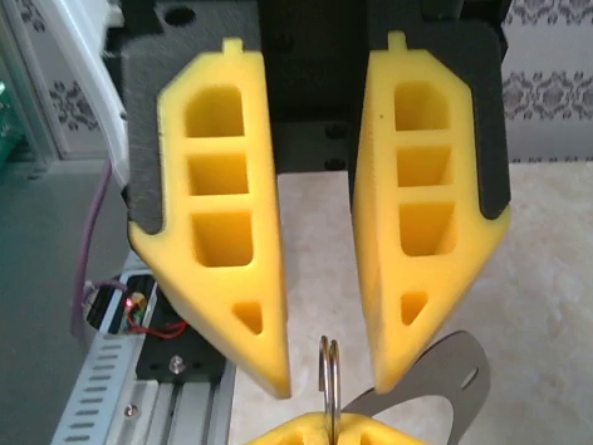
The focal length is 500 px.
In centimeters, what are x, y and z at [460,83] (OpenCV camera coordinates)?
(3.2, -2.7, 9.6)

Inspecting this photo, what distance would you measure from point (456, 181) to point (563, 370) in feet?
1.239

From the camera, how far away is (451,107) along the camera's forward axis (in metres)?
0.095

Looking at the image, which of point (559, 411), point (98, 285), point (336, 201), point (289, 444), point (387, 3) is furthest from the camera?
point (336, 201)

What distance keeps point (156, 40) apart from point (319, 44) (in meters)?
0.039

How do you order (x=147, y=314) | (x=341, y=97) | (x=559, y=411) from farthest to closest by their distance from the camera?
(x=147, y=314) > (x=559, y=411) > (x=341, y=97)

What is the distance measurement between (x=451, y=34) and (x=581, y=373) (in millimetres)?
388

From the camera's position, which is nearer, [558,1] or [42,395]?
[42,395]

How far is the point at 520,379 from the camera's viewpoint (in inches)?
15.16

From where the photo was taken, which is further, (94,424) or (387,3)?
(94,424)

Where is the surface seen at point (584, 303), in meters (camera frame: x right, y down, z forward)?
(0.278, 0.077, 0.450)

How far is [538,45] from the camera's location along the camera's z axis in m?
0.660

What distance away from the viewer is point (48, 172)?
0.695m

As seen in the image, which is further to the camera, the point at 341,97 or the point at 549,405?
the point at 549,405

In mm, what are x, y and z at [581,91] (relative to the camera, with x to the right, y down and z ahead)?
(412, -191, 695)

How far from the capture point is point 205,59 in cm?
9.8

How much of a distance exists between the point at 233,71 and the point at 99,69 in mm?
315

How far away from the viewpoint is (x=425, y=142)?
0.094 m

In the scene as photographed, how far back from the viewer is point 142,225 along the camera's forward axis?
90 mm

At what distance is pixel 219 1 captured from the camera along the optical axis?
0.350 ft

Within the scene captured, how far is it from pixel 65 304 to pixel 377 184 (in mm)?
462

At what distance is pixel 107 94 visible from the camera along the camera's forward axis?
0.373 m

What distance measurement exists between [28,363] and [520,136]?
69.4cm
